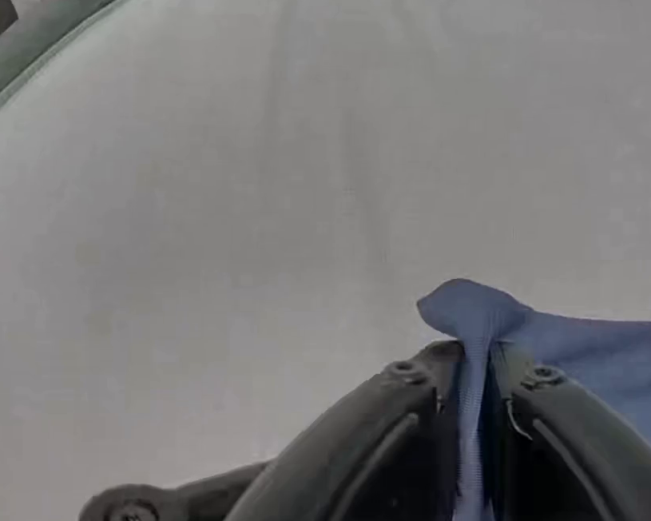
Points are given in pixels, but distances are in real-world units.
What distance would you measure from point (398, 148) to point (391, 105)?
0.113ft

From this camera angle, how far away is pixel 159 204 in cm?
23.2

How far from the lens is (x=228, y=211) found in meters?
0.222

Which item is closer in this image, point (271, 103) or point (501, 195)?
point (501, 195)

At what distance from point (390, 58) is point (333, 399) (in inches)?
8.04

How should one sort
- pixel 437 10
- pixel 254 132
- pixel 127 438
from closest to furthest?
pixel 127 438, pixel 254 132, pixel 437 10

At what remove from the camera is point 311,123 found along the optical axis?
0.798 ft

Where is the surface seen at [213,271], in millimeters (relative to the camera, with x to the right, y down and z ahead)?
(-50, 6, 206)

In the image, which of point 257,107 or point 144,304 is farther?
point 257,107

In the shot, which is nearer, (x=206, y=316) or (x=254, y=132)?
(x=206, y=316)

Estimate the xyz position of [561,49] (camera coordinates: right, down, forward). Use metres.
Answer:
(0.151, -0.138, 0.246)

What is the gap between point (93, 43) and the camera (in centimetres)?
34.4

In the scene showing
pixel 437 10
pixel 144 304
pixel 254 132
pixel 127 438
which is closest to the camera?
pixel 127 438

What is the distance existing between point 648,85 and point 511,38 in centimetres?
9.9

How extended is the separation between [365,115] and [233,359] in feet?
0.471

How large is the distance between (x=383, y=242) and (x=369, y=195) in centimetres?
2.7

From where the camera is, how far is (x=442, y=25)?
0.910ft

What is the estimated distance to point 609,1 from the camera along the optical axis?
27.3 centimetres

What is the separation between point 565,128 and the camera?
8.28 inches

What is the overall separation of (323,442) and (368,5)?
1.038ft

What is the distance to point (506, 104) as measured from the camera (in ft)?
0.747

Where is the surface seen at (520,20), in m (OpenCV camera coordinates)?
(0.133, -0.171, 0.270)

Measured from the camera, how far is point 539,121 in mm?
216
